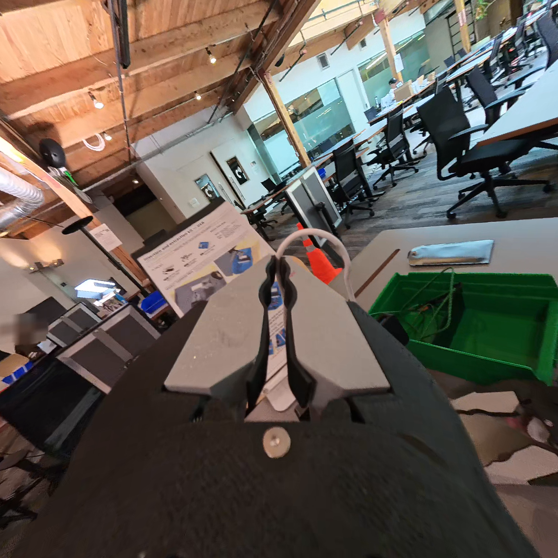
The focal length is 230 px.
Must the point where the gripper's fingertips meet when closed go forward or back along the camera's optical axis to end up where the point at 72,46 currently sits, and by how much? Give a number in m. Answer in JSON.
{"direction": "forward", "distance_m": 2.568}

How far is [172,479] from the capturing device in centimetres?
4.5

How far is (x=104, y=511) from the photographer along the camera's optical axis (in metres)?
0.041

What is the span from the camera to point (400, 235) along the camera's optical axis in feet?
3.198

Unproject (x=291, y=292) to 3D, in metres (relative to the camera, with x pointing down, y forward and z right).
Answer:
(0.006, 0.102, 0.006)

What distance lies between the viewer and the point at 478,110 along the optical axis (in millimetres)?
4580

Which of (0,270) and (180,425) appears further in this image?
(0,270)

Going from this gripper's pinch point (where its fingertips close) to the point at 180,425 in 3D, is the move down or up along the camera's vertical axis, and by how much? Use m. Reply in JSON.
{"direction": "down", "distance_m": 0.050}

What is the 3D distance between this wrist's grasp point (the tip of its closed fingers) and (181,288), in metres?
0.482

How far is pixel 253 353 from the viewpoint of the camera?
7.3cm

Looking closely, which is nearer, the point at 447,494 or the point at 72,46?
the point at 447,494

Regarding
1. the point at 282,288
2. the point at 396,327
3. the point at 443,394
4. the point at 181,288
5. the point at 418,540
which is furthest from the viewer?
the point at 181,288

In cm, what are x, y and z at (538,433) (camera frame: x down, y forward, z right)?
(18.4, 27.8, 30.8)

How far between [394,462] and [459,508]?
0.011 metres

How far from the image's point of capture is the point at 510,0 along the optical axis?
14.590ft

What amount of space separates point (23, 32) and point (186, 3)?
1979mm

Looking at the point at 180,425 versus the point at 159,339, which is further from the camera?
the point at 159,339

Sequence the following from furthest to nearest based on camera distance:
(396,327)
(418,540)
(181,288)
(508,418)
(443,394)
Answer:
(181,288)
(396,327)
(508,418)
(443,394)
(418,540)

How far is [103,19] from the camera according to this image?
8.690ft

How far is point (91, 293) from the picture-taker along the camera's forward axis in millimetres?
2501

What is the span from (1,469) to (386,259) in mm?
2267

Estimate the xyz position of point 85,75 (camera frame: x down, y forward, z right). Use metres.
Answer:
(-2.597, 2.982, -2.467)

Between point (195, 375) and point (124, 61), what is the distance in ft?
13.338

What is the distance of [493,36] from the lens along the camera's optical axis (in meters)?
4.827

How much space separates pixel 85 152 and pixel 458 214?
660.2 centimetres

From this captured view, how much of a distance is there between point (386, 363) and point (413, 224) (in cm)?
287.5

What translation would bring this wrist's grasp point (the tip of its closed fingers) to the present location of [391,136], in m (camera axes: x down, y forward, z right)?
(-2.097, 3.309, 1.657)
